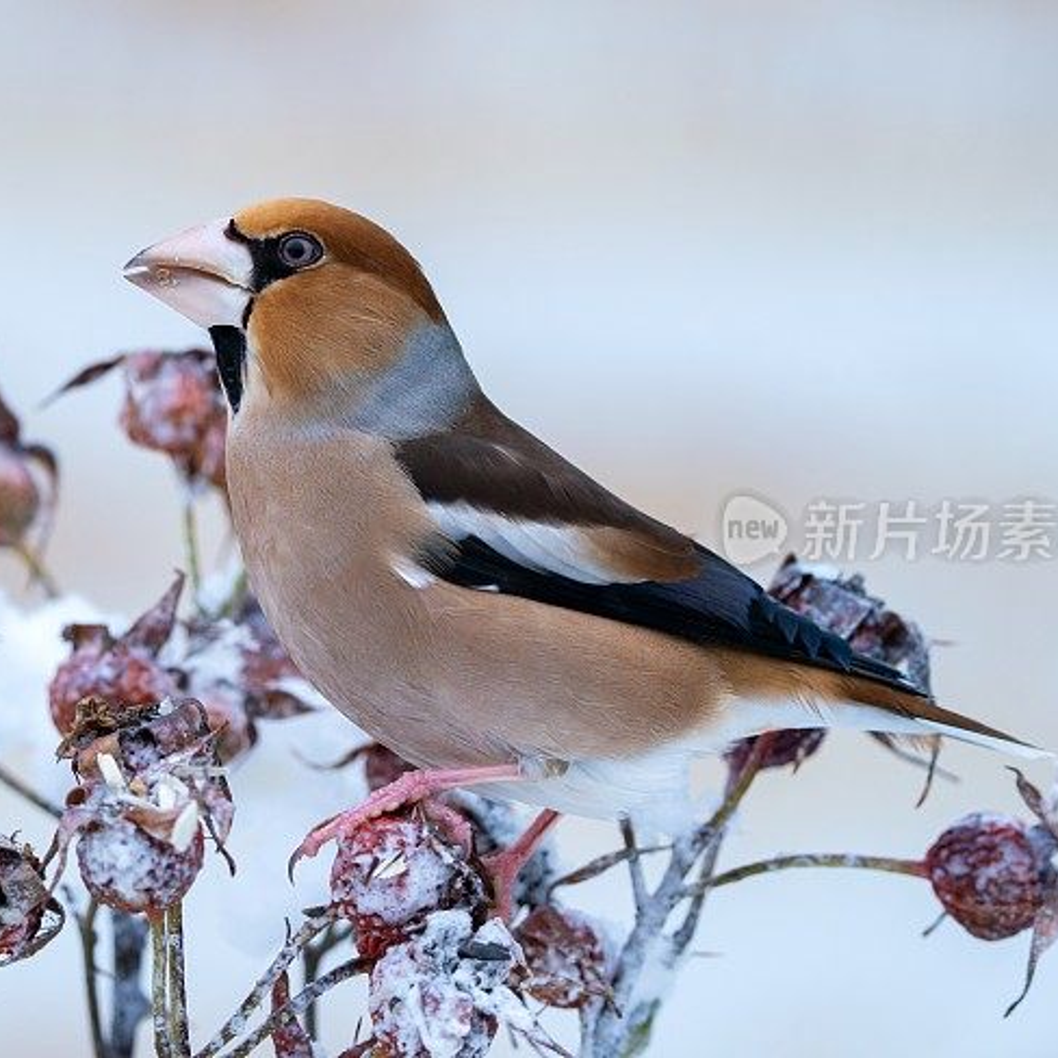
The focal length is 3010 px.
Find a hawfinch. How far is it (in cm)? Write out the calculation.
Pixel: (478, 545)
Endpoints: (133, 259), (1024, 746)
Size in the image = sqrt((1024 - 133)^2 + (746 - 259)^2) = 1015 px
True size ≈ 17.0 cm
Depth = focal length * true size / size in the image = 3010 * 17.0 / 1015 = 50.4 cm
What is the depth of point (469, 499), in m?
0.51
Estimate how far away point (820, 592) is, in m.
0.48
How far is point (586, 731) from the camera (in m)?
0.49
